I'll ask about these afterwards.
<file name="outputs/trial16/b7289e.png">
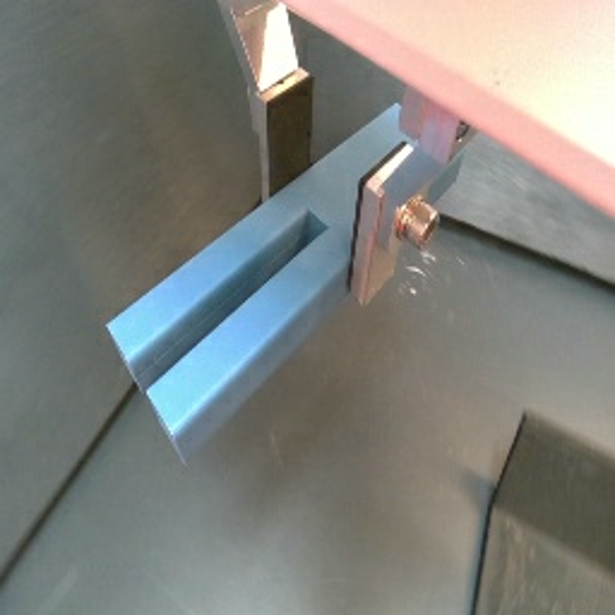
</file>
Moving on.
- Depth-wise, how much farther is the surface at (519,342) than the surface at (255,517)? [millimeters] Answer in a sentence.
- The depth offset of the surface at (519,342) relative to the surface at (255,517) is 45 mm.
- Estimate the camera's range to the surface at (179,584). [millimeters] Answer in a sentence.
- The camera sees the surface at (179,584) at a depth of 186 mm.
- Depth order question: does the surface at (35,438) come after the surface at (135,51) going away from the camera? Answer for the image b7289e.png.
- no
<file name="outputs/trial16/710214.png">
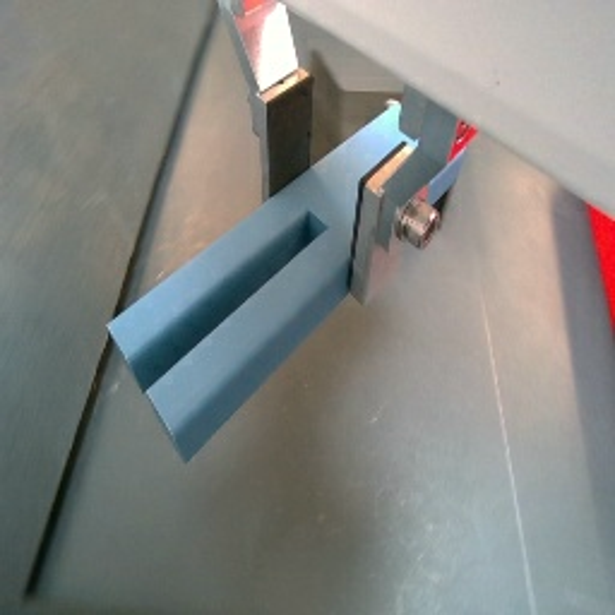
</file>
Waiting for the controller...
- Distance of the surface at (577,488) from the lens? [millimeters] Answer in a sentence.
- The surface at (577,488) appears at a camera distance of 206 mm.
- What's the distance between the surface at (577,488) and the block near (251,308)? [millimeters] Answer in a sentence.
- The distance separating the surface at (577,488) and the block near (251,308) is roughly 202 mm.
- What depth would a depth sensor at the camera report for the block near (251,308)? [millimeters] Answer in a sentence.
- The estimated depth of the block near (251,308) from the camera is 127 mm.
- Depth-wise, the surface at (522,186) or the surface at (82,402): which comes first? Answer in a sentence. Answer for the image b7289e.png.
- Of the surface at (82,402) and the surface at (522,186), the one nearer the lens is the surface at (82,402).
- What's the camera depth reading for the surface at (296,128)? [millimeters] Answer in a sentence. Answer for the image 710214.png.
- Along the camera's viewing axis, the surface at (296,128) is 150 mm out.
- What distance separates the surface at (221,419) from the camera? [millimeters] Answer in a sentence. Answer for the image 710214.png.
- From the look of it, the surface at (221,419) is 120 mm from the camera.
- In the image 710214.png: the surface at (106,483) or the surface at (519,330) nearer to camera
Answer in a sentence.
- Of the surface at (106,483) and the surface at (519,330), the shallower in depth is the surface at (106,483).
